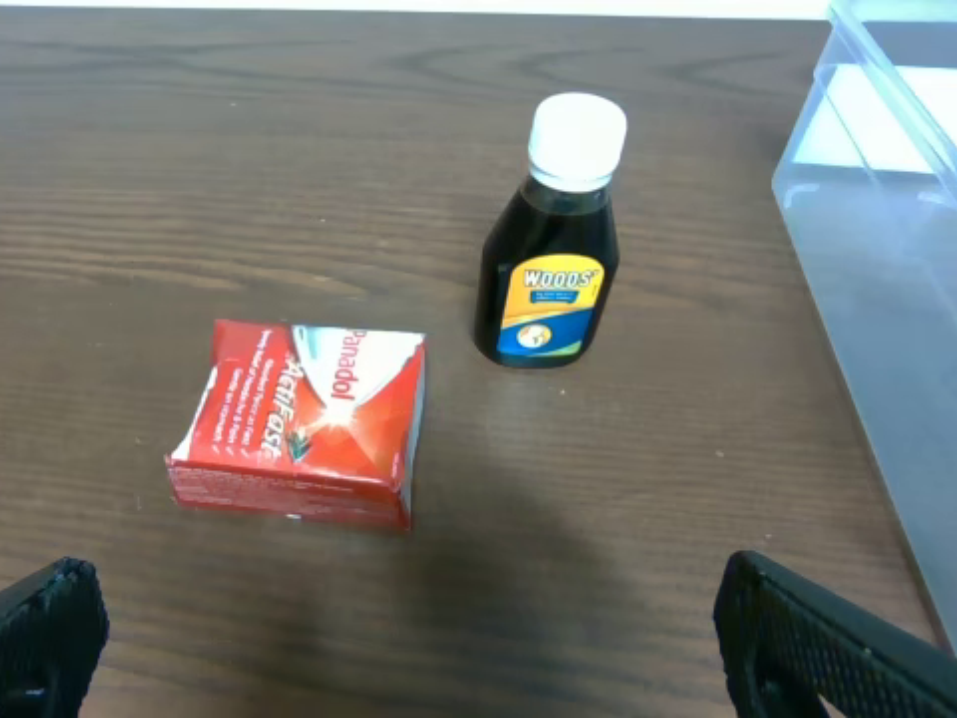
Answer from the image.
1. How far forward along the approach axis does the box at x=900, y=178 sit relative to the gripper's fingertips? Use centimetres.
18.3 cm
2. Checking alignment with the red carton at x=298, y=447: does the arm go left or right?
left
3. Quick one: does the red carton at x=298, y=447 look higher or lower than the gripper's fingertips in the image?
higher
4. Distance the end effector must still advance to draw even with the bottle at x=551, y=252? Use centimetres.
15.7 cm
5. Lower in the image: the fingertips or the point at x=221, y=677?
the point at x=221, y=677
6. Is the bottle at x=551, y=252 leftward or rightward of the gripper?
right
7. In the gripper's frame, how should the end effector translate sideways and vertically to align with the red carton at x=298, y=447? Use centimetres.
3.2 cm left / 5.1 cm down
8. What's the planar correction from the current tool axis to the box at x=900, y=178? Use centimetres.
19.6 cm right / 2.6 cm up
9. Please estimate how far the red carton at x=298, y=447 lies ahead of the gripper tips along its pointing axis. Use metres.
0.113 m
